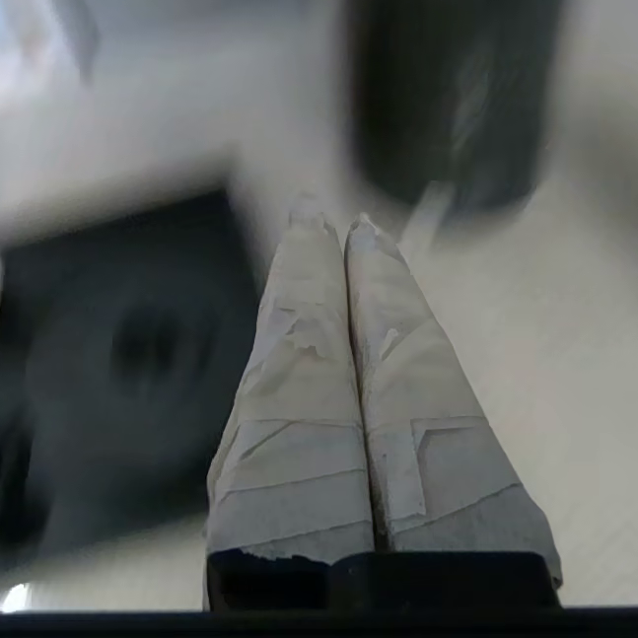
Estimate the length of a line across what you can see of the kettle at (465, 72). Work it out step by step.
Real size ≈ 9.7 cm
Edge pixels: (352, 72), (550, 72)
Size in pixels = 550 - 352 = 198 px
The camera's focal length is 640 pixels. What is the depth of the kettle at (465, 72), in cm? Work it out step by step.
Distance = focal length * real size / size in pixels = 640 * 9.7 / 198 = 31.4 cm
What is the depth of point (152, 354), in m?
0.339
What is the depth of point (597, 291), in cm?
34.3
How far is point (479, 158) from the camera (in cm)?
32.7
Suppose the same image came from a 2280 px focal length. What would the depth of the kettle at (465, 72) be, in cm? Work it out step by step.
Distance = focal length * real size / size in pixels = 2280 * 9.7 / 198 = 111.7 cm
